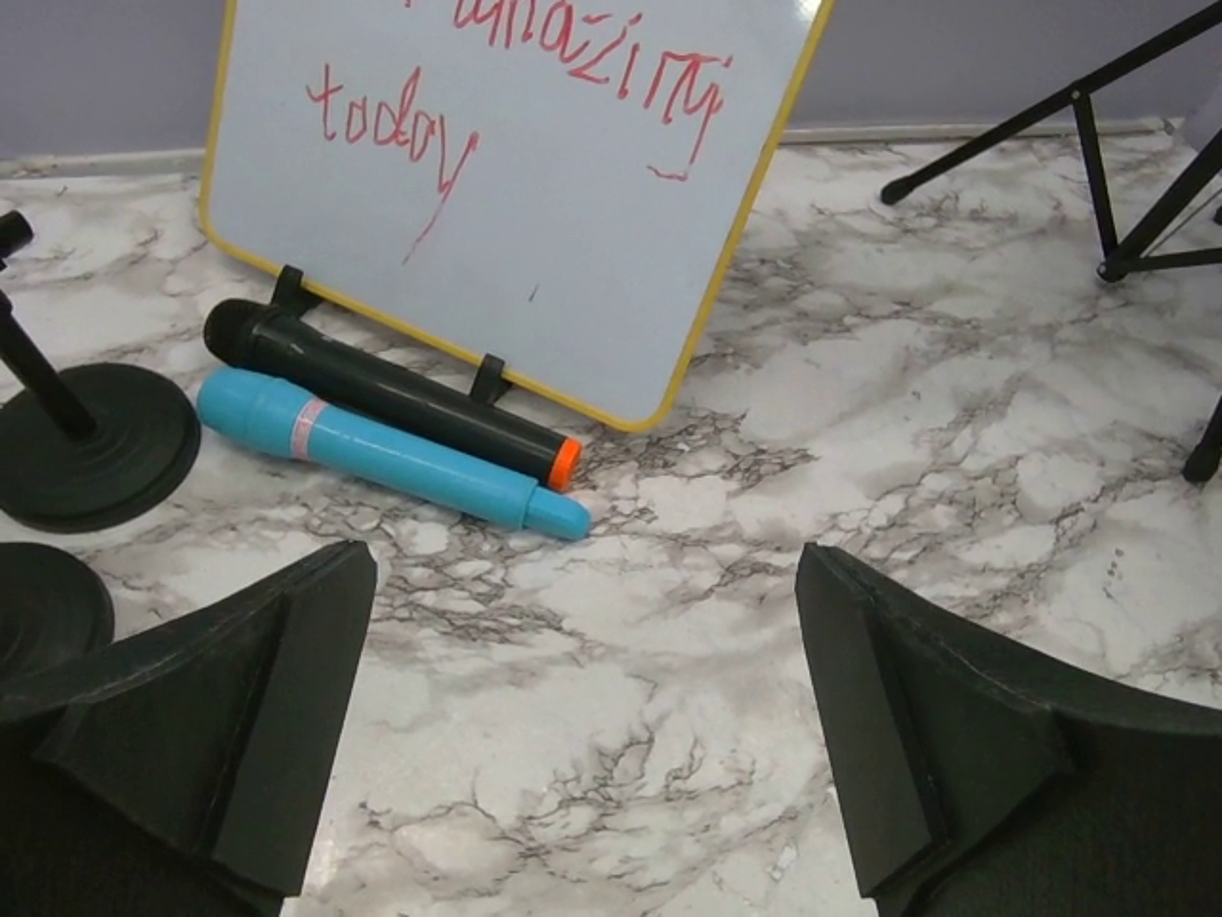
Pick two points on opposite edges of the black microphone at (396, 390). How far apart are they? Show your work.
True size ≈ 23.8 cm
Edge pixels: (209, 319), (576, 459)
Apparent size = sqrt((576 - 209)^2 + (459 - 319)^2) = 393 px
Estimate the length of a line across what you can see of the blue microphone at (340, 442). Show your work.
True size ≈ 23.2 cm
Edge pixels: (202, 388), (581, 537)
Apparent size = sqrt((581 - 202)^2 + (537 - 388)^2) = 407 px
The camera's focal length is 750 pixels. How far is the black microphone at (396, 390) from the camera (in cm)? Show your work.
Depth = focal length * true size / apparent size = 750 * 23.8 / 393 = 45.4 cm
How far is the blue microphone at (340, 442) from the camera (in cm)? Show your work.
Depth = focal length * true size / apparent size = 750 * 23.2 / 407 = 42.8 cm
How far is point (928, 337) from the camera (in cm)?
57.6
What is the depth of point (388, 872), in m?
0.35
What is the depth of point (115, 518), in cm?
41.6
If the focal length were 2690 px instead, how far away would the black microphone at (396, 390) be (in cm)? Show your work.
Depth = focal length * true size / apparent size = 2690 * 23.8 / 393 = 162.9 cm
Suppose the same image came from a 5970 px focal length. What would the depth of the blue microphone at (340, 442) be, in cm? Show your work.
Depth = focal length * true size / apparent size = 5970 * 23.2 / 407 = 340.3 cm
